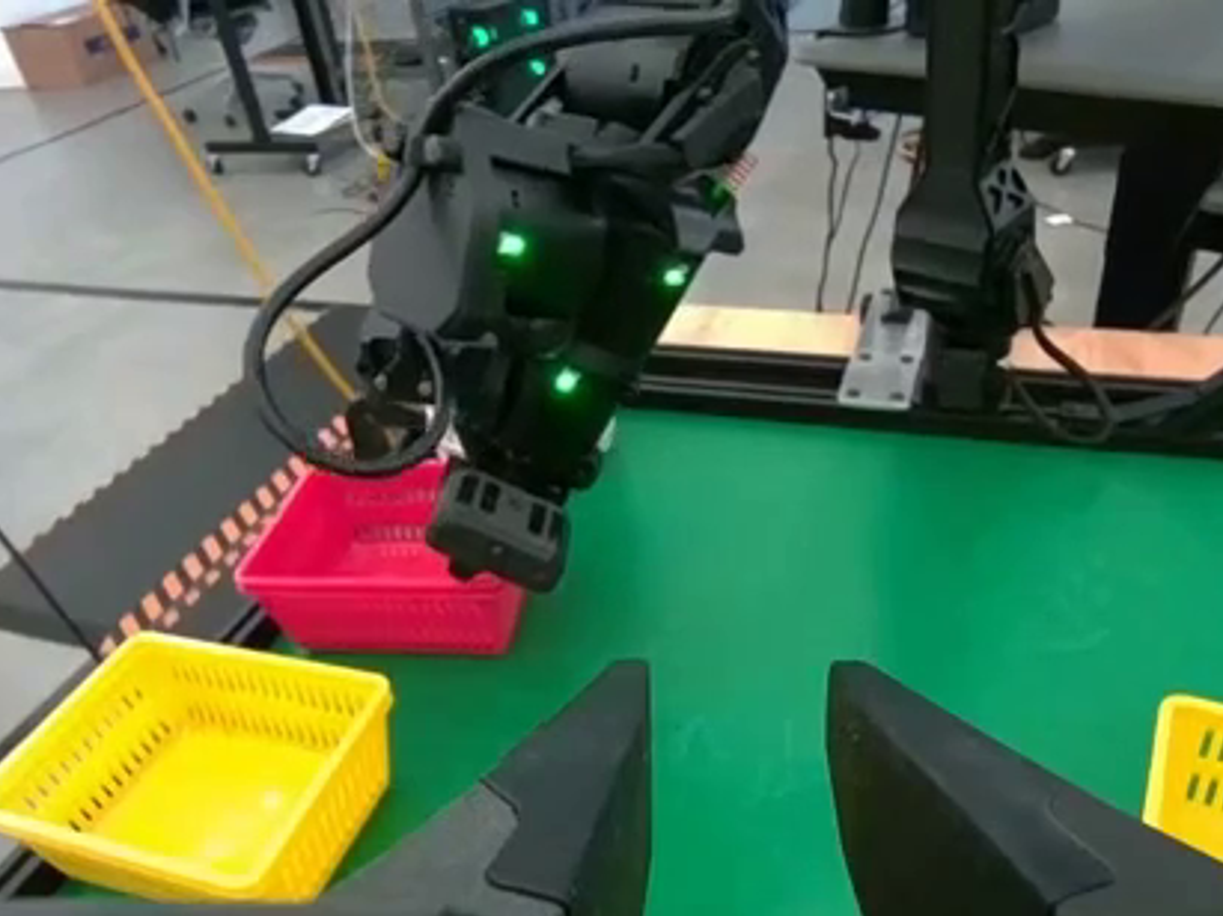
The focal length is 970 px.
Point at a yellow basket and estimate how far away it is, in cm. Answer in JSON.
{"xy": [194, 783], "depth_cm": 46.9}
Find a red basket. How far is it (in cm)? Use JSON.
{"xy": [364, 515], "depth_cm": 60.3}
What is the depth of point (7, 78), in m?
5.413
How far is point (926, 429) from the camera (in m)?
0.662
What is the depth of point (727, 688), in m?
0.499
